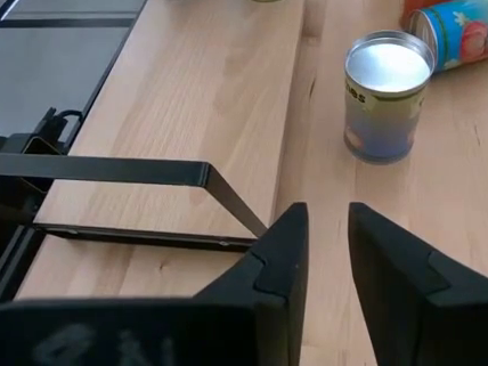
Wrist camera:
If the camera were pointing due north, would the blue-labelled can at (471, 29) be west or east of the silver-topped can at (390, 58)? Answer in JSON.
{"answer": "east"}
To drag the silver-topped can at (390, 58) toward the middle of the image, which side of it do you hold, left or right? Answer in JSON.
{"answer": "left"}
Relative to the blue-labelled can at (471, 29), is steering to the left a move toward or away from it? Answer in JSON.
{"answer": "away from"}
